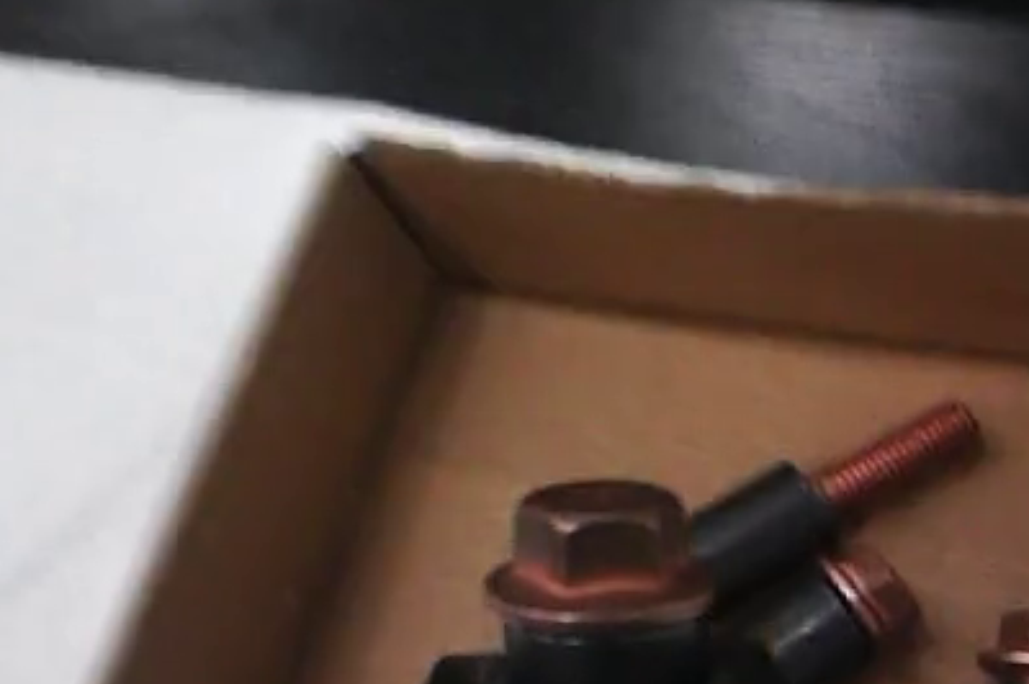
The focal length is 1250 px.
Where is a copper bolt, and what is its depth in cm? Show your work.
Position in the image: (940, 435)
Edge pixels: (823, 495), (975, 420)
Apparent size = sqrt((975 - 823)**2 + (495 - 420)**2) = 169 px
True size ~ 2.8 cm
Depth = focal length * true size / apparent size = 1250 * 2.8 / 169 = 20.7 cm
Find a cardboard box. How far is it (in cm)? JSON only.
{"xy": [490, 330], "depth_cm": 23.5}
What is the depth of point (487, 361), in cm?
23.3
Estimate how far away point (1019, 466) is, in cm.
20.7
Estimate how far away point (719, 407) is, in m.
0.220
